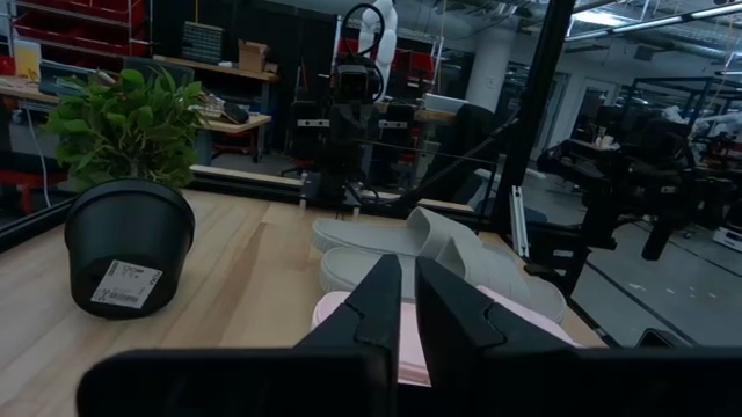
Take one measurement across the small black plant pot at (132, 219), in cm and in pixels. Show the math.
Physical size ≈ 13.7 cm
Edges: (129, 180), (129, 317)
Size in the image = 317 - 180 = 137 px
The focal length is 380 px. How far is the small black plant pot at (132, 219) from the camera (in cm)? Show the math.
Distance = focal length · physical size / size in the image = 380 · 13.7 / 137 = 38.0 cm
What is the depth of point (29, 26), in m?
4.022
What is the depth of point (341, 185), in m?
0.757
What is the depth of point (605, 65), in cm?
505.6
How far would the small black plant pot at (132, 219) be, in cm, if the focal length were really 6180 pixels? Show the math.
Distance = focal length · physical size / size in the image = 6180 · 13.7 / 137 = 618.0 cm
